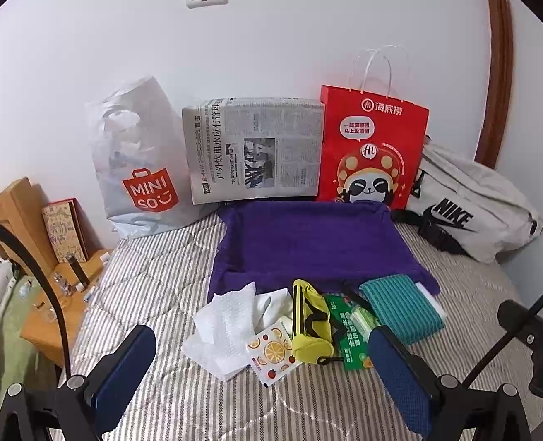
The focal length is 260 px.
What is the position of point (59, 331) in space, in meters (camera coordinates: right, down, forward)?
(-0.566, 0.272, 0.448)

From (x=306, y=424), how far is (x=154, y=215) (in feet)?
1.44

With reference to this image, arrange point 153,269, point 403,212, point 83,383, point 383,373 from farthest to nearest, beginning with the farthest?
point 403,212
point 153,269
point 383,373
point 83,383

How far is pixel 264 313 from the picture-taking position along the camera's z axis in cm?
30.3

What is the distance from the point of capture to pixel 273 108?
44.9cm

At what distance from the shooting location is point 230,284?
36.4cm

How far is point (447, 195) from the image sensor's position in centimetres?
47.1

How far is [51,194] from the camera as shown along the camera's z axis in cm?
59.7

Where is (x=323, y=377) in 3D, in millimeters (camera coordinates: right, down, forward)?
(66, 192, 265)

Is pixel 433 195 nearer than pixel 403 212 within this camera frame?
Yes

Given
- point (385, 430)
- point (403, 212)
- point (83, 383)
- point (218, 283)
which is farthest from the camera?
point (403, 212)

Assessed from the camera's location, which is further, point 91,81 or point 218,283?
point 91,81

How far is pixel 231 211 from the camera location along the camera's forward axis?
1.641ft

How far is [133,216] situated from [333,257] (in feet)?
1.31

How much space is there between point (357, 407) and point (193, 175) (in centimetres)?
44.6

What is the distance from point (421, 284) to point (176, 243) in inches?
18.25

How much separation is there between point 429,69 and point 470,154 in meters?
0.31

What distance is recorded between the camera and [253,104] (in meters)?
0.44

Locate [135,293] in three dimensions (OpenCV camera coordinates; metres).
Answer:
(-0.231, 0.118, 0.371)

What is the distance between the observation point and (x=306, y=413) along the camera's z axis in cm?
22.7

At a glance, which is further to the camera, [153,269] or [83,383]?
[153,269]

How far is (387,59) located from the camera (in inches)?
18.41

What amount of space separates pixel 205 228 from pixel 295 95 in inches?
13.77
